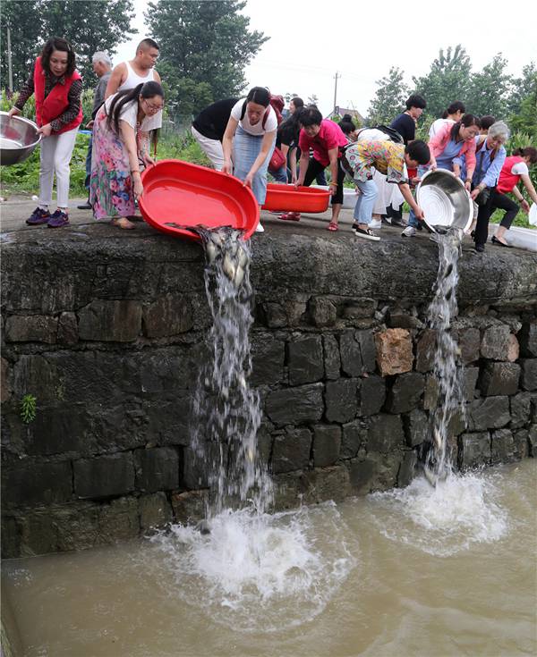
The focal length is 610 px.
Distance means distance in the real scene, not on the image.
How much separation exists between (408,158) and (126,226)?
253 cm

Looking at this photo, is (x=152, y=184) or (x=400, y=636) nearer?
(x=400, y=636)

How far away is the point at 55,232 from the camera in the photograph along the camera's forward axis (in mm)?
3775

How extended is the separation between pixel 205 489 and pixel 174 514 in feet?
0.88

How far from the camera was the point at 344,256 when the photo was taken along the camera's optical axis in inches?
176

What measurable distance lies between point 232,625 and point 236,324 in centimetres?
183

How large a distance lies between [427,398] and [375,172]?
2406mm

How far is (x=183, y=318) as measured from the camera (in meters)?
3.96

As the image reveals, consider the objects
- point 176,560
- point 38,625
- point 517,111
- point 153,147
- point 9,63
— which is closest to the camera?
point 38,625

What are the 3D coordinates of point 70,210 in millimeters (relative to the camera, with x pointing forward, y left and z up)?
(5207, 1695, 1010)

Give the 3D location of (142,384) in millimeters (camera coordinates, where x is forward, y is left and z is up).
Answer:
(3932, 812, -364)

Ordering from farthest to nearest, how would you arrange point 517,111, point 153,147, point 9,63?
point 517,111 → point 9,63 → point 153,147

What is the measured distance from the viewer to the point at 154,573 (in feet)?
12.2

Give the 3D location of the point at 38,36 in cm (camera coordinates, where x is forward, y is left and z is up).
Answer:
(2394, 906, 1151)

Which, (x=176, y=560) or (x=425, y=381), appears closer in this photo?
(x=176, y=560)

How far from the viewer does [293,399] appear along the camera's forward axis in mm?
4430

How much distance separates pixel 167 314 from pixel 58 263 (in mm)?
734

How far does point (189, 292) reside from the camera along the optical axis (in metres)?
3.95

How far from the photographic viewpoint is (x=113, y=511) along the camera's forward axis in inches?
157

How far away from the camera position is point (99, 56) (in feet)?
18.0

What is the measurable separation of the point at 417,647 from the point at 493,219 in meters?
7.56

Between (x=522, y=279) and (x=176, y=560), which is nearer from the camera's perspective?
(x=176, y=560)

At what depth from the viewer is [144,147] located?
4.53 meters
